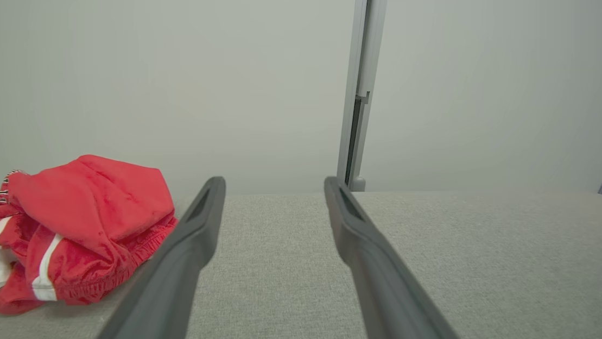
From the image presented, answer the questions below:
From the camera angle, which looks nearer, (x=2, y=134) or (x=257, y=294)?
(x=257, y=294)

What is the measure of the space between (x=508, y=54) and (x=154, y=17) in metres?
0.925

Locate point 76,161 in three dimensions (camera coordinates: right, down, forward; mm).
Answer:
(-298, -10, 328)

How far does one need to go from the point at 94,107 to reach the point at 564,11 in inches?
49.94

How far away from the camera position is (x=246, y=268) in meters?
0.294

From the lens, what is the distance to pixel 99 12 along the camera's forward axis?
21.43 inches

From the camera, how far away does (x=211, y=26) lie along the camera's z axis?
0.603 metres

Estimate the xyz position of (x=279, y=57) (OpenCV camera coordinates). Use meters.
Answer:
(-0.055, -0.278, 0.657)

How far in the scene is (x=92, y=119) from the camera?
2.047ft

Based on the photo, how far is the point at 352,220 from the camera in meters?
0.083

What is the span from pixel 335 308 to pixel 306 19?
624mm

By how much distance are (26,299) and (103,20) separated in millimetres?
593

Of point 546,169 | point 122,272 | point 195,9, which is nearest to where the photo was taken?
point 122,272

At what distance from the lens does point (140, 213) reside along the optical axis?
0.286 m

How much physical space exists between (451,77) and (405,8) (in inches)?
9.18

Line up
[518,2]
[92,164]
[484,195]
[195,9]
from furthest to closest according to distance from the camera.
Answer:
[518,2] → [195,9] → [484,195] → [92,164]

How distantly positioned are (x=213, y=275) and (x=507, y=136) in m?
0.960

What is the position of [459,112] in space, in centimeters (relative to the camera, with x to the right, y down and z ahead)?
(46.1, -16.7, 80.2)

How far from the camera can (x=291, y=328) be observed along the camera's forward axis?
0.234 meters

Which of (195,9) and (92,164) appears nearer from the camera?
(92,164)

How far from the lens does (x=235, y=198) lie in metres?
0.450

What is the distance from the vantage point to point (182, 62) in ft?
2.028
